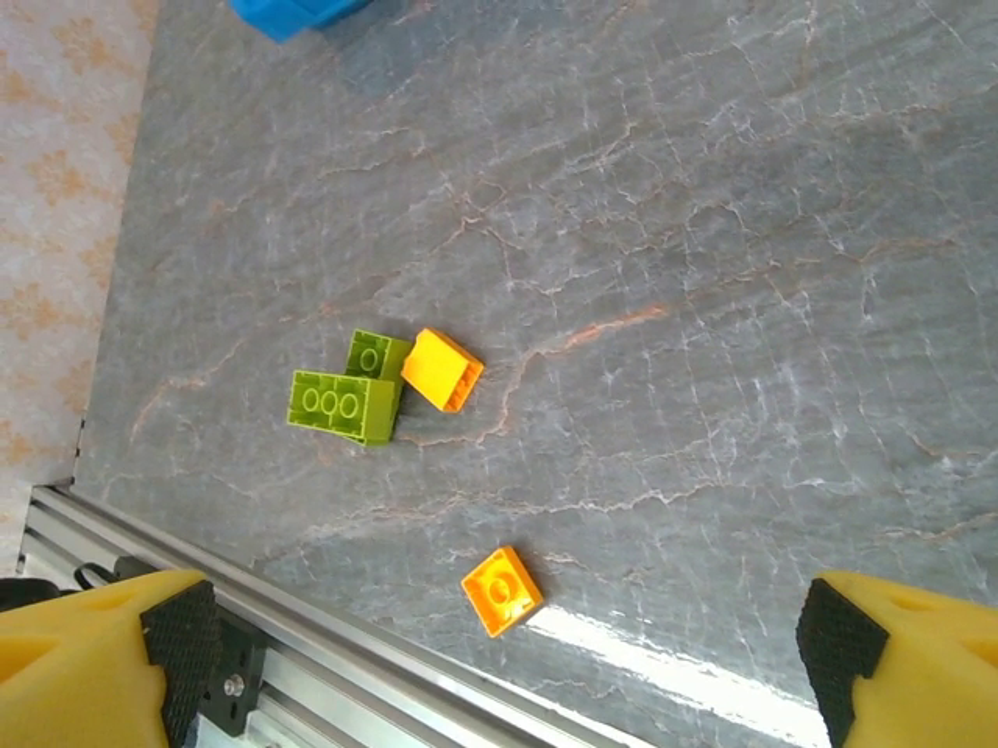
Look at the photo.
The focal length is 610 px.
(1) For my lab report, what is the width of the tilted orange brick at pixel [442, 370]?
Solution: 4.2 cm
(2) What distance is the long green brick at pixel [342, 404] from the camera at?
Solution: 33.1 cm
(3) Which is nearer to us in this shot, the small green brick at pixel [371, 352] or the flat orange square?
Solution: The flat orange square
